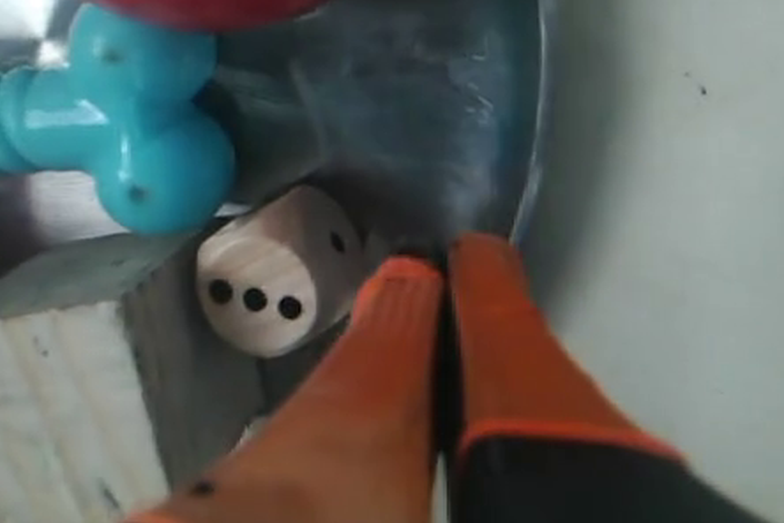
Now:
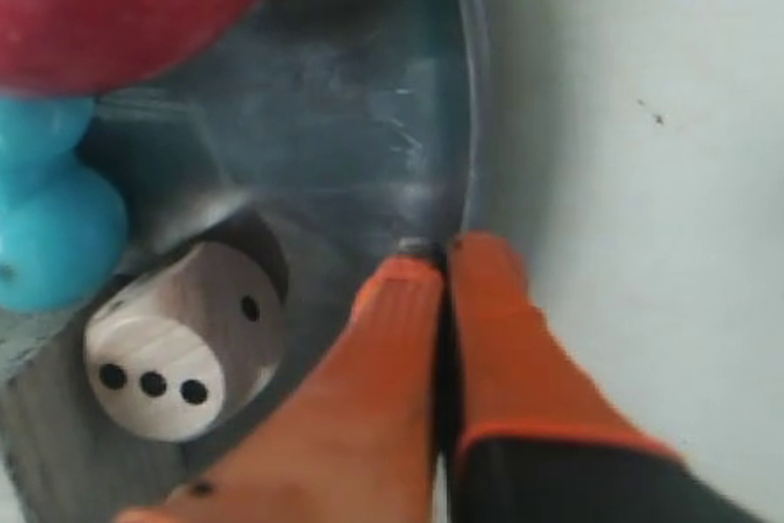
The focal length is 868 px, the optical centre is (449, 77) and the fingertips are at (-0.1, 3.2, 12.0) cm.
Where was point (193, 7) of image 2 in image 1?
out of view
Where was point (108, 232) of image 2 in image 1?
[220, 172]
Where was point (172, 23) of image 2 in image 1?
out of view
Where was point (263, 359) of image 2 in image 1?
[348, 287]
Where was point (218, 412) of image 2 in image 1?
[309, 327]
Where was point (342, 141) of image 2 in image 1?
[424, 101]
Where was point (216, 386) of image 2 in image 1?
[309, 303]
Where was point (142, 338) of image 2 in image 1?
[249, 256]
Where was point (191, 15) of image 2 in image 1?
out of view
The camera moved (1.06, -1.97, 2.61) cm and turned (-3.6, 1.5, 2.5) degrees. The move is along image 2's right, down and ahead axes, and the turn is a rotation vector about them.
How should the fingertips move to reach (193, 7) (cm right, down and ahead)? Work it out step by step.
Same point in image 1: out of view, so can't triangulate
Estimated depth ~ 12.3 cm
Right of the camera = (x - centre x) * depth / focal length = (193 - 449) * 12.3 / 868 = -3.6 cm
Down from the camera = (y - centre y) * depth / focal length = (7 - 77) * 12.3 / 868 = -1.0 cm
Offset = (right, down, depth) - fingertips = (-3.6, -1.0, 12.3) - (-0.1, 3.2, 12.0) = (-3.5, -4.2, 0.3) cm
Between the fingers? no
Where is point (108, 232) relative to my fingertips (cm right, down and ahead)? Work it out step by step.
Same point in image 1: (220, 172)
Lens distortion: small
Corrected for the turn = (220, 172) rotated by (3.6, -1.5, -2.5) degrees = (200, 128)
Disparity in y = 128 - 232 = -104 px
Pixels from centre = 128 - 77 = 51 px
Depth = (focal length * move down - pixels from centre * move ahead) / disparity = (868 * (-1.97) - 51 * 2.61) / (-104) = (-1709.96 - 133.11) / (-104) = -1843.07 / (-104) = 17.7 cm
Right of the camera = (x - centre x) * depth / focal length = (108 - 449) * 17.7 / 868 = -7.0 cm
Down from the camera = (y - centre y) * depth / focal length = (232 - 77) * 17.7 / 868 = 3.2 cm
Offset = (right, down, depth) - fingertips = (-7.0, 3.2, 17.7) - (-0.1, 3.2, 12.0) = (-6.9, 0.0, 5.7) cm
Between the fingers? no
